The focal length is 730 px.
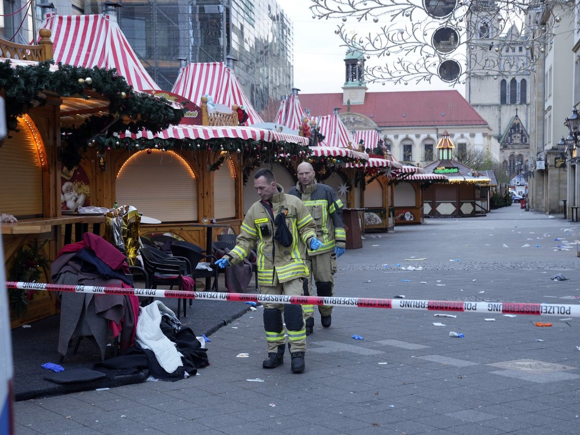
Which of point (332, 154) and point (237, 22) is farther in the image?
point (237, 22)

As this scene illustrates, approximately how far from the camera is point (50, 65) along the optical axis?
6.90m

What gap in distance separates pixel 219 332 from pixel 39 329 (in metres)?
1.96

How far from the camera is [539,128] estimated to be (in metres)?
52.8

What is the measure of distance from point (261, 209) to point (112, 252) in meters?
1.42

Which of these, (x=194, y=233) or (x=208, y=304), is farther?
(x=194, y=233)

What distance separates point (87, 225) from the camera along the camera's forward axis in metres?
10.2

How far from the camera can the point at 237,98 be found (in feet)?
61.9

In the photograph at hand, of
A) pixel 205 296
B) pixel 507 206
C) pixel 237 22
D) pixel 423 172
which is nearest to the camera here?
pixel 205 296

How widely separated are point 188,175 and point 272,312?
882 centimetres

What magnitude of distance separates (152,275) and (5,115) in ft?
8.64

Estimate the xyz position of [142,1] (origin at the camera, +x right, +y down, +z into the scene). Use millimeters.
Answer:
(-6526, -9602, 32304)

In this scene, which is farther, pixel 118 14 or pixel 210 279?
pixel 118 14

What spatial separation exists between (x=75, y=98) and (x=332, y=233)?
3266mm

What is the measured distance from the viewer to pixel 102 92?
7299 millimetres

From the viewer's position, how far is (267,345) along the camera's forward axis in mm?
6493

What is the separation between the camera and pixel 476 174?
168 feet

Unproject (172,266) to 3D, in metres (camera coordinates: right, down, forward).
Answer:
(-1.46, 0.60, 9.03)

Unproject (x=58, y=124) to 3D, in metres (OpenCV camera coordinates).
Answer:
(-2.84, -1.14, 8.96)

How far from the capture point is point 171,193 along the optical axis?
575 inches

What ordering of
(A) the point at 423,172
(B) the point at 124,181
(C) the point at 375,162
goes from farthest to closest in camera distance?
(A) the point at 423,172 → (C) the point at 375,162 → (B) the point at 124,181

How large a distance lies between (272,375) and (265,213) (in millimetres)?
1424

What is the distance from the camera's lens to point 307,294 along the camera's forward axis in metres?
7.72
